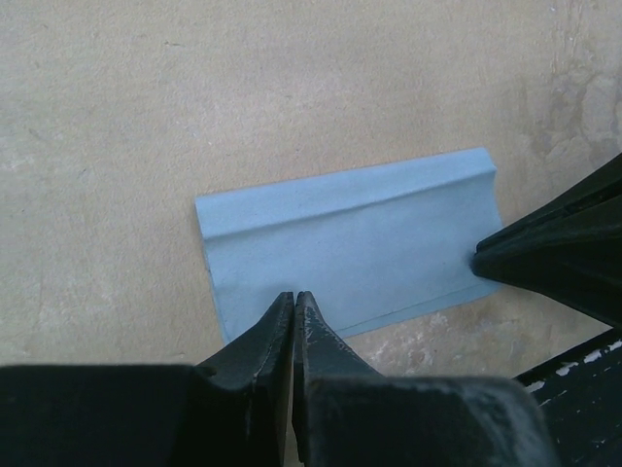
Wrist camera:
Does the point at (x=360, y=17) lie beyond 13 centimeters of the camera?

Yes.

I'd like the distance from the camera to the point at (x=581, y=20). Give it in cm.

21.8 centimeters.

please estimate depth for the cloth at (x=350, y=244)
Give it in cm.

16.3 centimeters.

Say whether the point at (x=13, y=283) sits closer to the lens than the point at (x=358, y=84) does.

Yes.

